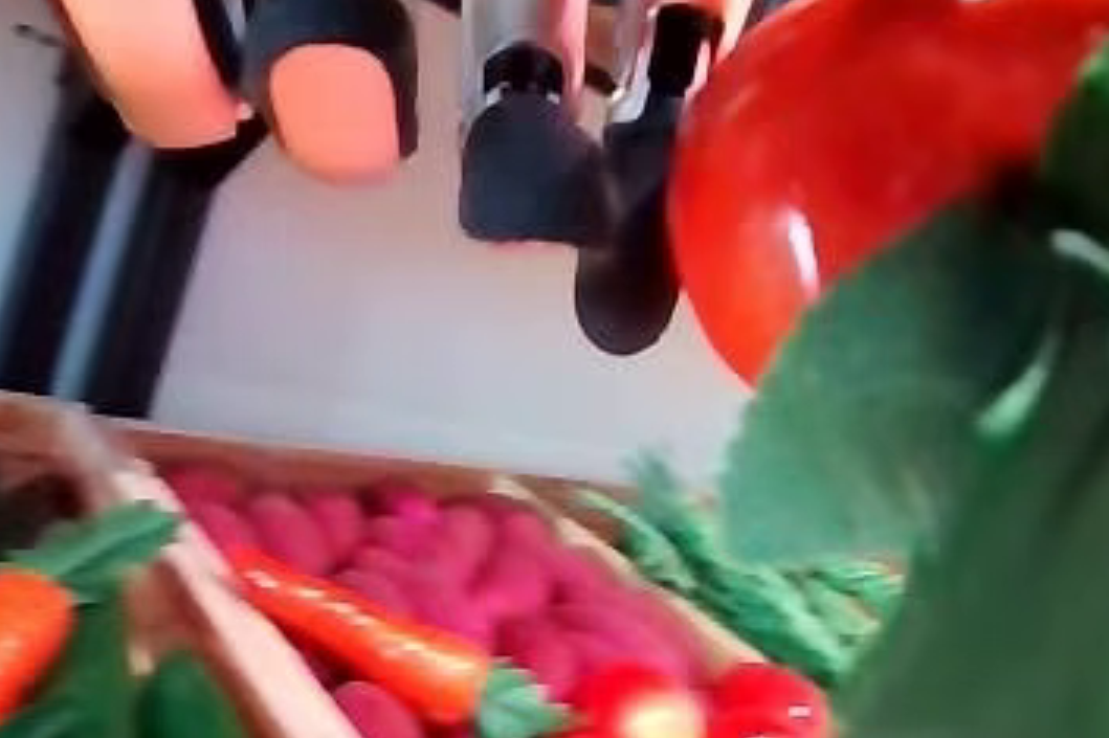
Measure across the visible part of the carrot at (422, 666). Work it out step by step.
Real span: about 18.3 cm
Edge pixels: (230, 555), (543, 736)
Span in pixels = sqrt((543 - 230)^2 + (736 - 555)^2) = 362 px
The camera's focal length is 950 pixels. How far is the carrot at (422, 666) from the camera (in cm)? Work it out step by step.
Distance from the camera = focal length * real span / span in pixels = 950 * 18.3 / 362 = 48.0 cm
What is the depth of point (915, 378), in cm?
7.2
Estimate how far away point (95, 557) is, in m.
0.423
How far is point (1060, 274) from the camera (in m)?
0.067
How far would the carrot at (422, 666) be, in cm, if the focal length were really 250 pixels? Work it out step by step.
Distance from the camera = focal length * real span / span in pixels = 250 * 18.3 / 362 = 12.6 cm
